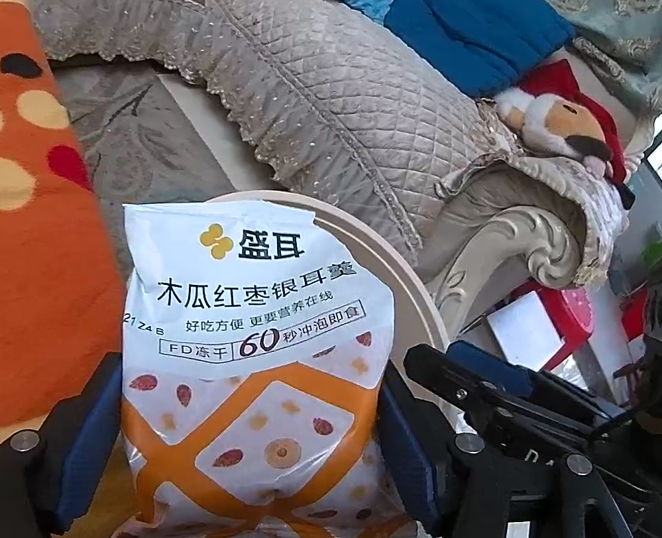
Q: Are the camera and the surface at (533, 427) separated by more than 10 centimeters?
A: yep
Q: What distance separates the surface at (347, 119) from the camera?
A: 68.5 centimeters
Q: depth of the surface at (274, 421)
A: 9.4 centimeters
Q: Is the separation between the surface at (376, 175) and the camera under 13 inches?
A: nope
